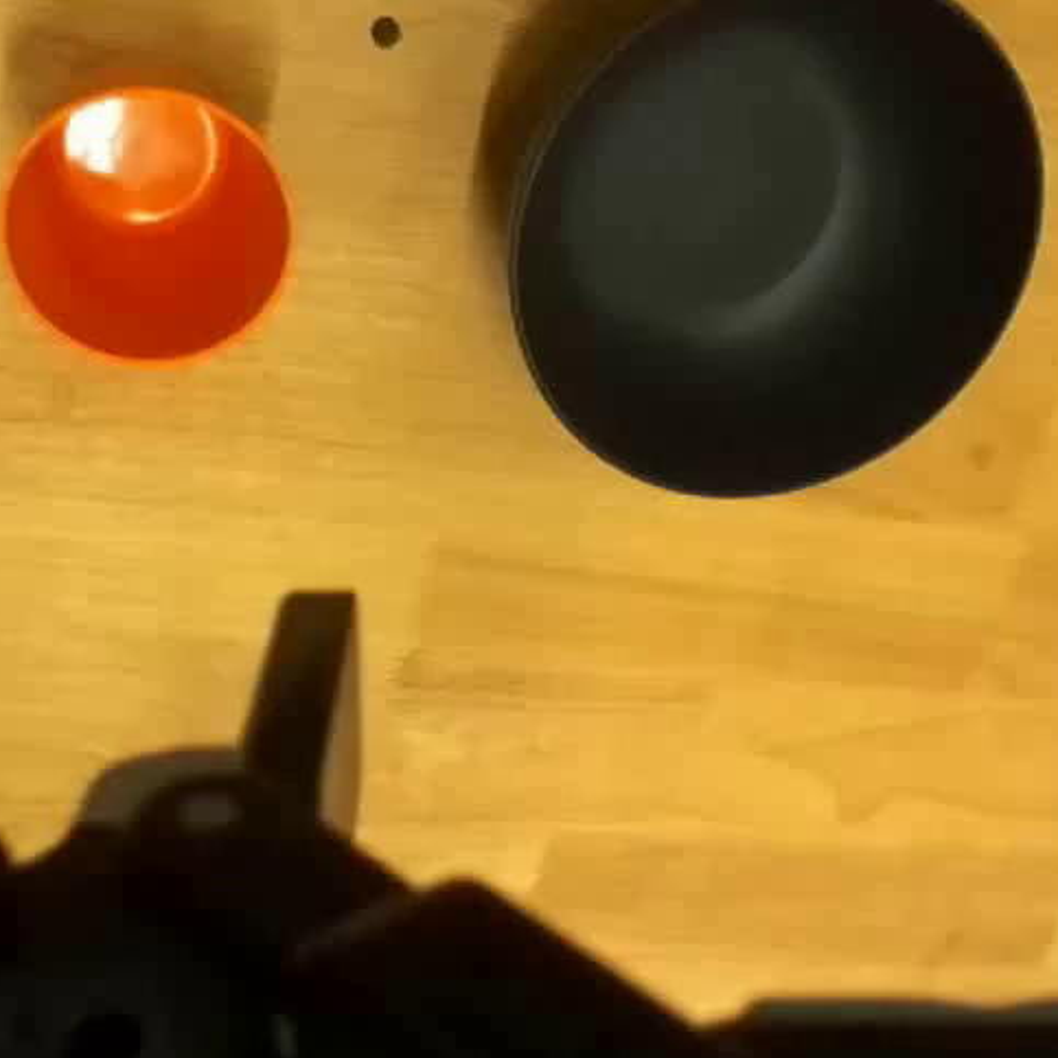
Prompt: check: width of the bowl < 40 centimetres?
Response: yes

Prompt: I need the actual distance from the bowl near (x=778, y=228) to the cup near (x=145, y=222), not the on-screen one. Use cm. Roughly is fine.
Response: 22

